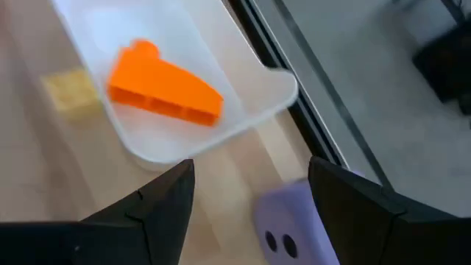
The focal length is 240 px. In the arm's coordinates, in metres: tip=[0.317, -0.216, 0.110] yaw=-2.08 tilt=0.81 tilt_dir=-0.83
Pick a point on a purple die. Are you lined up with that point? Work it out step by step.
Purple die: at (291, 217)
Spot straight below the gripper: (203, 203)
Offset right in the image ≈ 0.048 m
Offset up in the image ≈ -0.014 m
Image right, in the arm's axes = (cos(yaw), sin(yaw)) = (cos(-2.08), sin(-2.08)) = (-0.487, -0.873)
Image up, in the arm's axes = (-sin(yaw), cos(yaw)) = (0.873, -0.487)
Move = offset right × image right + offset up × image up = 0.048 × (-0.487, -0.873) + (-0.014) × (0.873, -0.487) = (-0.036, -0.035) m
Target = tip + move = (0.317, -0.216) + (-0.036, -0.035) = (0.281, -0.251) m
Distance to move = √((-0.036)² + (-0.035)²) = 0.050 m
Lined up (within 0.02 m)? 0.050 ≥ 0.02, so no
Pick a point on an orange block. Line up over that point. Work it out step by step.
Orange block: at (165, 90)
Spot straight below the gripper: (203, 203)
Offset right in the image ≈ -0.045 m
Offset up in the image ≈ 0.085 m
Image right, in the arm's axes = (cos(yaw), sin(yaw)) = (cos(-2.08), sin(-2.08)) = (-0.487, -0.873)
Image up, in the arm's axes = (-sin(yaw), cos(yaw)) = (0.873, -0.487)
Move = offset right × image right + offset up × image up = -0.045 × (-0.487, -0.873) + 0.085 × (0.873, -0.487) = (0.096, -0.002) m
Target = tip + move = (0.317, -0.216) + (0.096, -0.002) = (0.413, -0.218) m
Distance to move = √(0.096² + (-0.002)²) = 0.096 m
Lined up before moving (within 0.02 m)? 0.096 ≥ 0.02, so no
